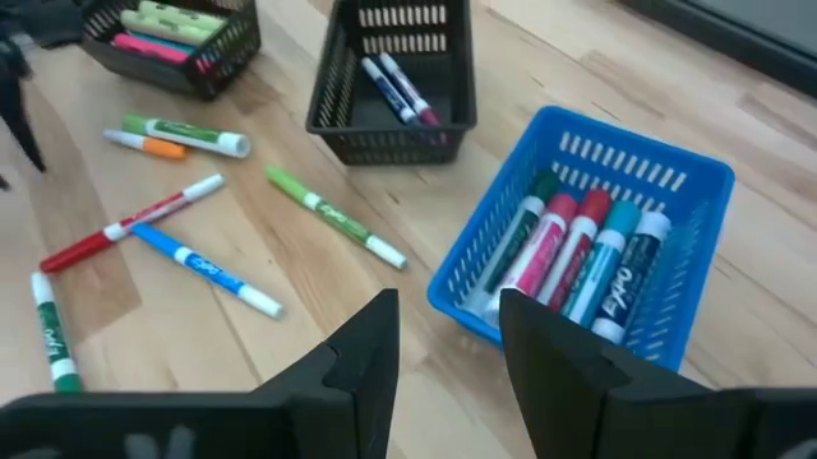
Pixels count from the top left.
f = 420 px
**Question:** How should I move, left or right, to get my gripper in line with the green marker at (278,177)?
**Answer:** Left.

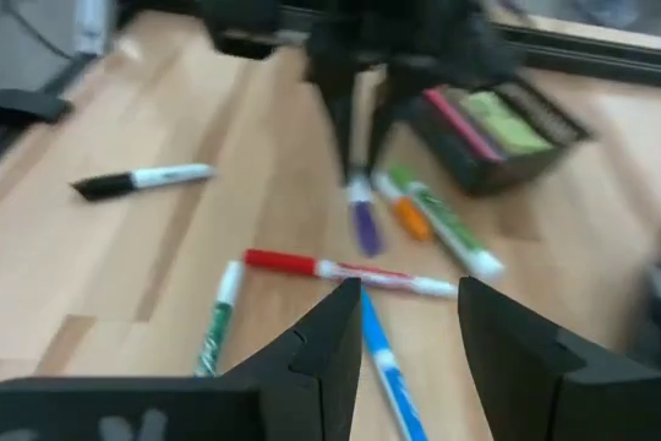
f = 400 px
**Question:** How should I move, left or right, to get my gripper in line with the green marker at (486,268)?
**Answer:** Right.

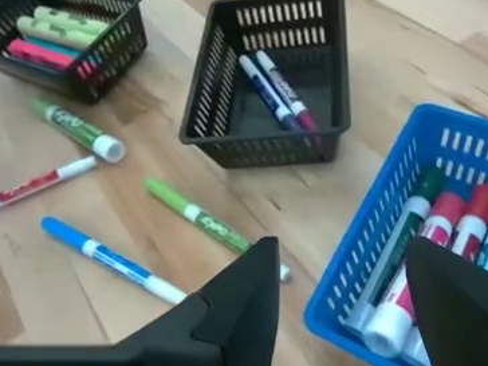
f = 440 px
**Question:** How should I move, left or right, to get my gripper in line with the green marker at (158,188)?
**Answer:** Left.

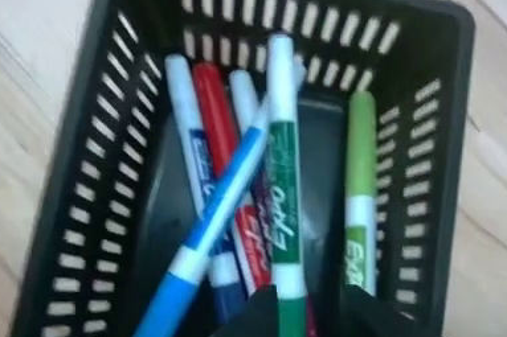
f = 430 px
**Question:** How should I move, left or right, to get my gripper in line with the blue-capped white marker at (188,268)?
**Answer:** Left.

